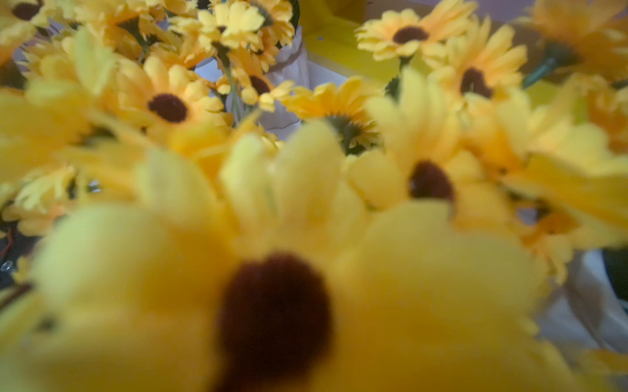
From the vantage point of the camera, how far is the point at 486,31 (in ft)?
0.294

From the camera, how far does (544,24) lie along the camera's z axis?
8.3cm

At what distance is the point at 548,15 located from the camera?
81 mm

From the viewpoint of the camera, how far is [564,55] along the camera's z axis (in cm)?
8.2
